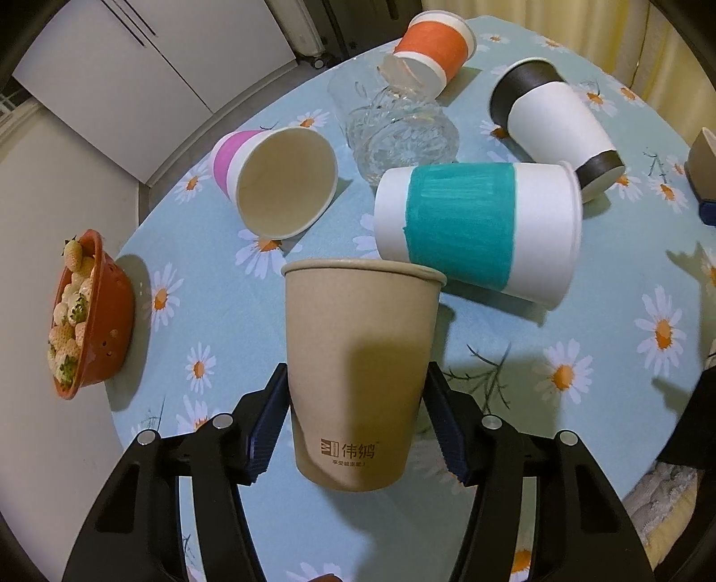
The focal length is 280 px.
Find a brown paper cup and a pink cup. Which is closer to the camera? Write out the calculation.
Brown paper cup: pixel (359, 320), depth ~ 8.7 cm
Pink cup: pixel (279, 176), depth ~ 14.7 cm
Comparison: 8.7 < 14.7
Closer to the camera: brown paper cup
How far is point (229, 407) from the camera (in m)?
0.170
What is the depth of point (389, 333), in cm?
8.9
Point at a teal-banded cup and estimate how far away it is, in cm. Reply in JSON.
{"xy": [500, 227], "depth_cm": 9.6}
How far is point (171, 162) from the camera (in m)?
1.058
